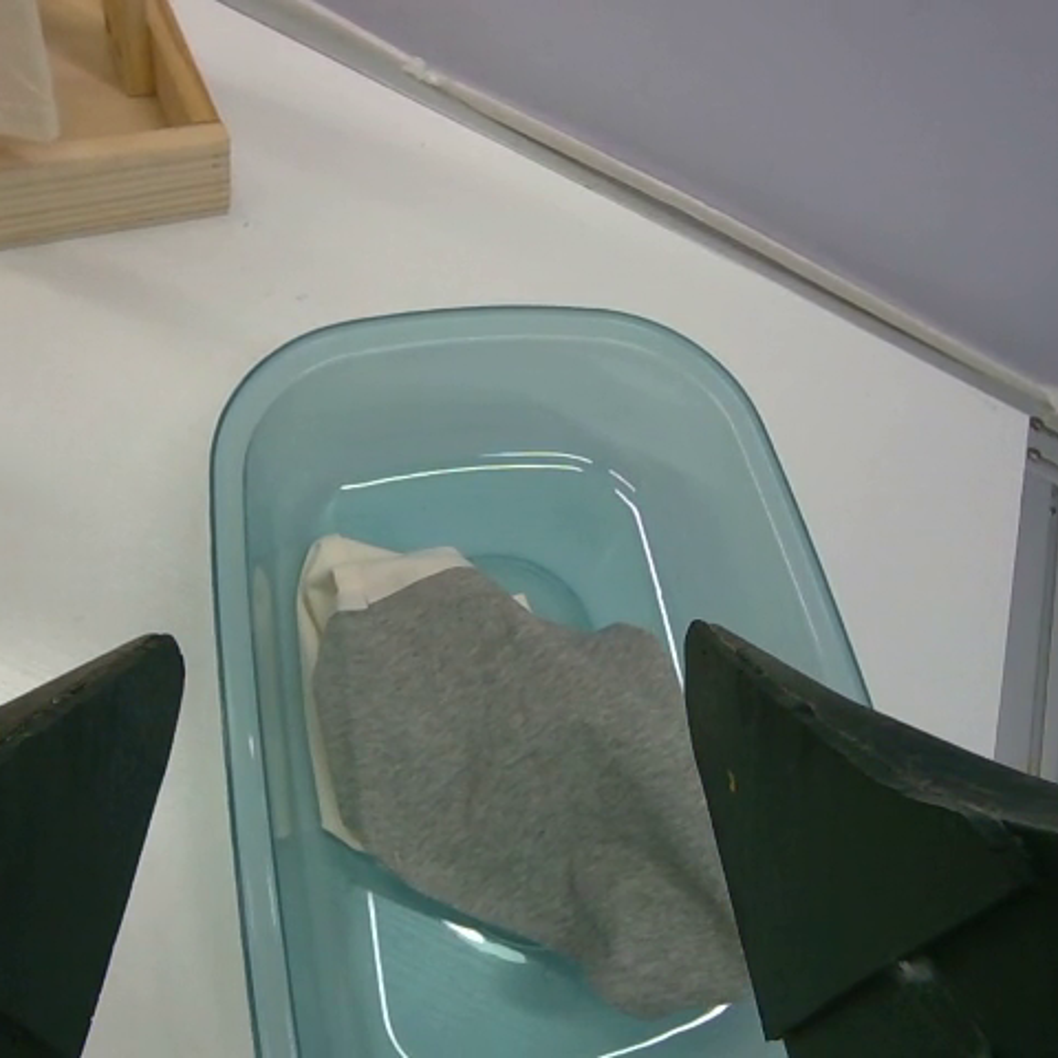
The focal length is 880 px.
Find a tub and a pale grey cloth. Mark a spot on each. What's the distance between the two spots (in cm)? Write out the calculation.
Tub: at (576, 446), depth ~ 44.9 cm
Pale grey cloth: at (512, 761), depth ~ 34.1 cm
Gap across the image ~ 14.0 cm
Depth gap = 44.9 - 34.1 = 10.8 cm
Total distance = sqrt(gap across the image**2 + depth gap**2) = sqrt(14.0**2 + 10.8**2) = 17.7 cm
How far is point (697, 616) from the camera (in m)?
0.423
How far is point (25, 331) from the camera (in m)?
0.444
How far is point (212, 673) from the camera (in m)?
0.391
